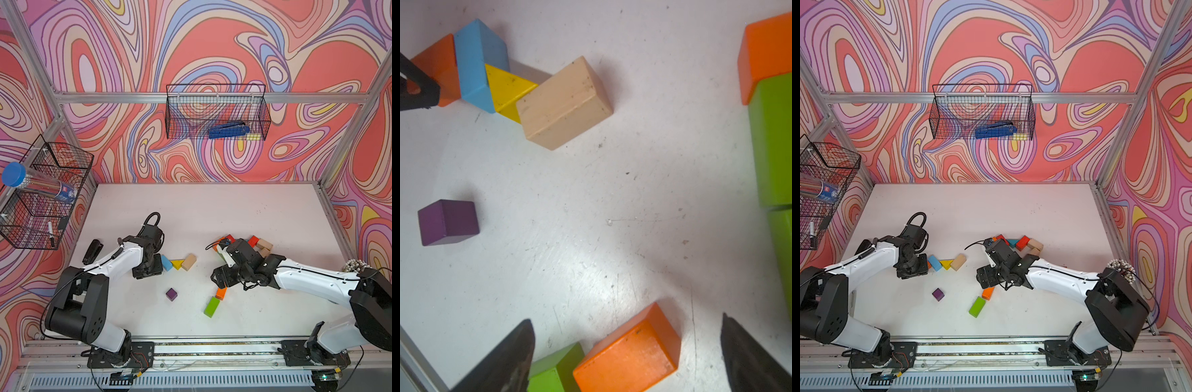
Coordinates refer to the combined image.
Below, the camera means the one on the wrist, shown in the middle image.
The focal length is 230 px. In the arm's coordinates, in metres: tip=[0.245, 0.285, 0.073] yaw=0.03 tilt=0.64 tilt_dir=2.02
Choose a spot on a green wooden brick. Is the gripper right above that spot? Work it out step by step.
Green wooden brick: pixel (552, 378)
Spot straight below the gripper: (659, 290)
Error right in the image ≈ -0.065 m
Error up in the image ≈ -0.049 m
Image right, in the arm's axes = (cos(yaw), sin(yaw)) = (cos(0.03), sin(0.03)) = (1.000, 0.030)
Image up, in the arm's axes = (-sin(yaw), cos(yaw)) = (-0.030, 1.000)
Move = error right * image right + error up * image up = -0.065 * (1.000, 0.030) + (-0.049) * (-0.030, 1.000) = (-0.064, -0.051) m
Target = tip + move = (0.245, 0.285) + (-0.064, -0.051) = (0.181, 0.234) m
Distance to move = sqrt((-0.064)^2 + (-0.051)^2) = 0.082 m
Lined up (within 0.02 m)? 0.082 >= 0.02, so no
